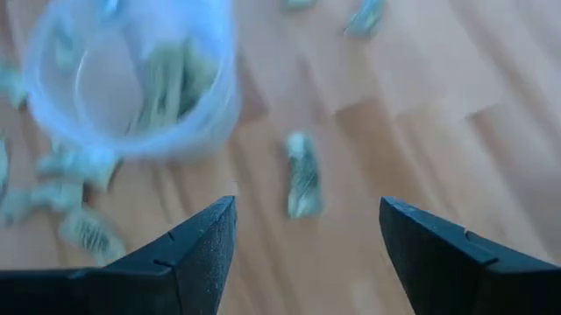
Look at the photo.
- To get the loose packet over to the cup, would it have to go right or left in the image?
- Left.
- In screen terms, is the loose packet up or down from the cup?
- Down.
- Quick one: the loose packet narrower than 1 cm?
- Nope.
